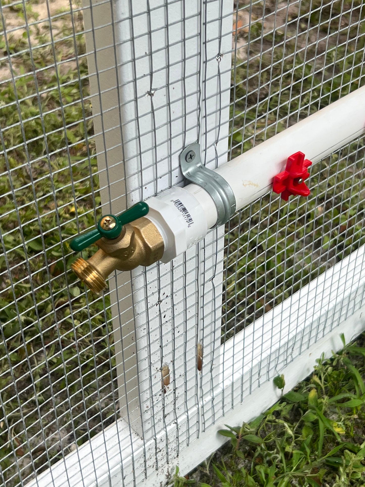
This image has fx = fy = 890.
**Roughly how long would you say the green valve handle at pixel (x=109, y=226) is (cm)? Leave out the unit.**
5.4

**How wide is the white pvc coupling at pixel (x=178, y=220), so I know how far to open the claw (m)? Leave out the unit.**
0.043

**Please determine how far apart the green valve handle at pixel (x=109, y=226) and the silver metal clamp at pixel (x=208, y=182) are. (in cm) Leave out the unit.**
9.5

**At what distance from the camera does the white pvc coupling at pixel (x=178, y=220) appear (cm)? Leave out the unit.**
58.3

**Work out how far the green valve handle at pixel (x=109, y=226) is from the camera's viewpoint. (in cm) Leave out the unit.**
54.9

